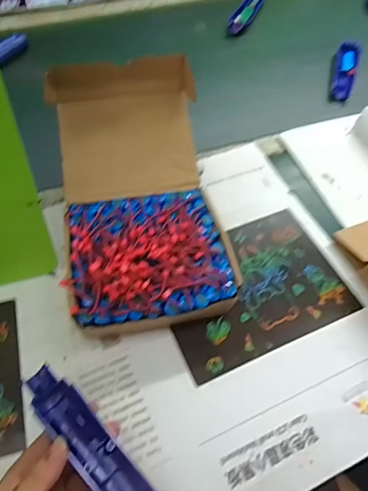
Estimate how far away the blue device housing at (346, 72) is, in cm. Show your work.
Edges: (350, 42), (335, 102)
Real size ≈ 11.1 cm
Apparent size = √((350 - 335)² + (102 - 42)²) = 62 px
Focal length ≈ 390 px
Distance = focal length × real size / apparent size = 390 × 11.1 / 62 = 69.8 cm
